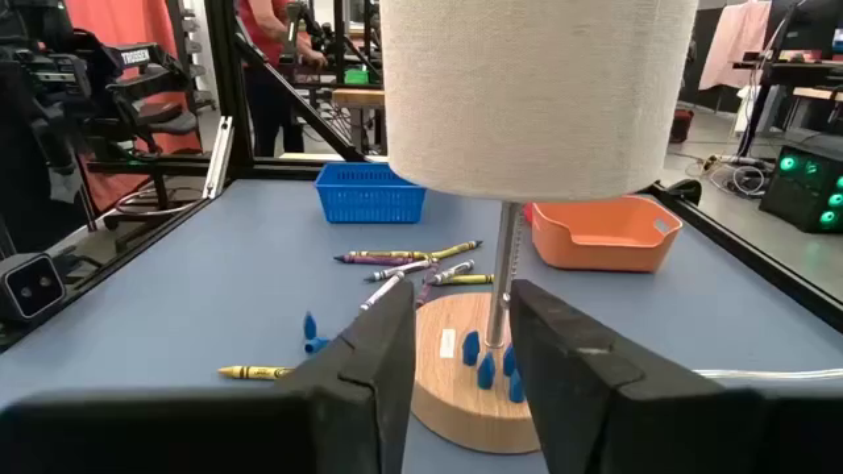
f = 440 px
Prompt: How big is the gap between the gripper tips and the purple crayon at 364,261?
Response: The purple crayon at 364,261 is 383 mm away.

Prompt: Need to know: does aligning with the orange tray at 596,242 require a leftward move of the jaws? Return a boolean.
Response: False

Prompt: I want to know how far the orange tray is from the camera.
Response: Roughly 466 mm.

